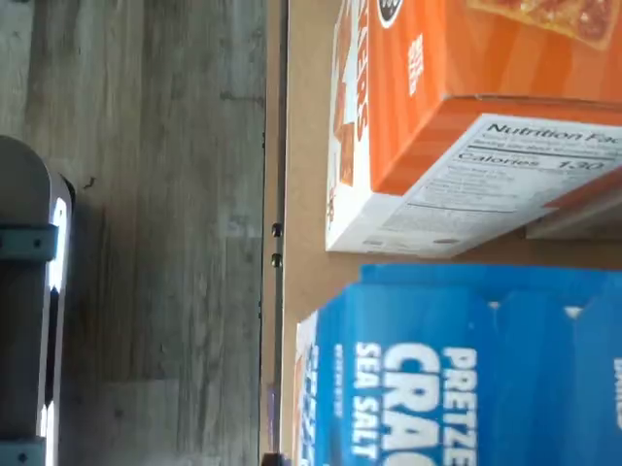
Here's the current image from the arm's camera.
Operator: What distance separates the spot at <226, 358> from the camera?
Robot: 39.7 inches.
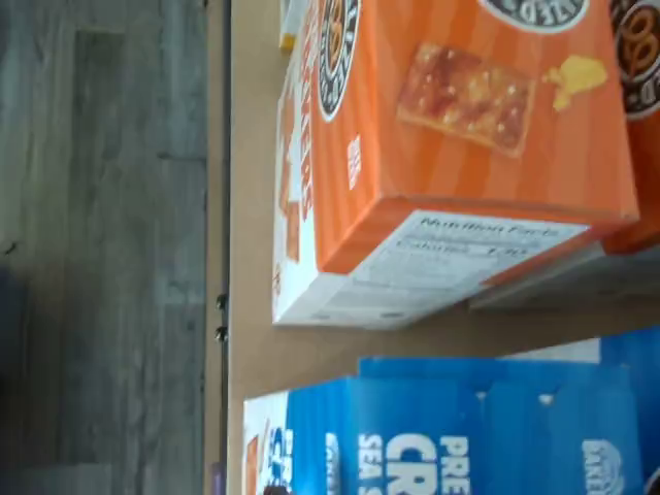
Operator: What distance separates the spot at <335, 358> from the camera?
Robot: 13.6 inches.
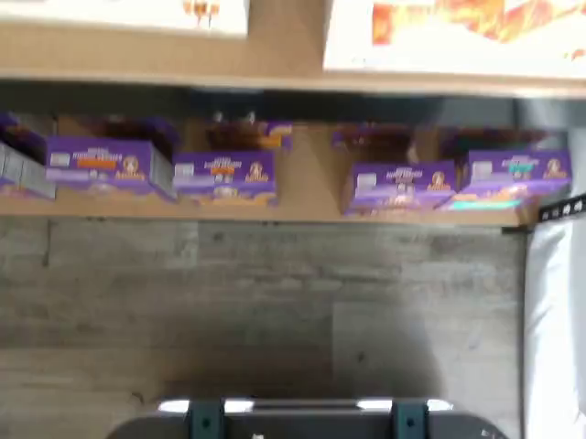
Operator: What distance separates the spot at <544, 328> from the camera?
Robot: 37.9 inches.
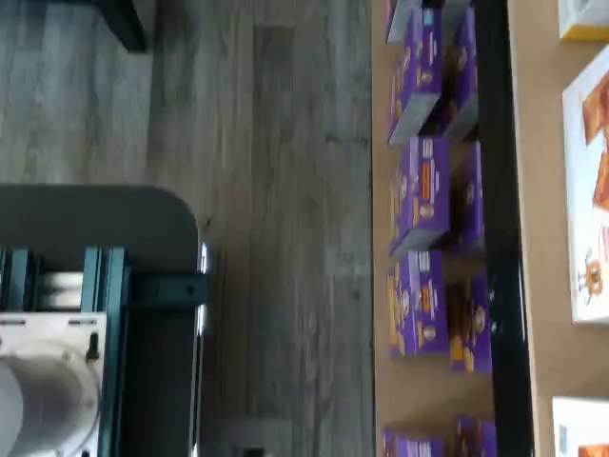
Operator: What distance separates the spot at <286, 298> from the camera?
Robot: 41.1 inches.
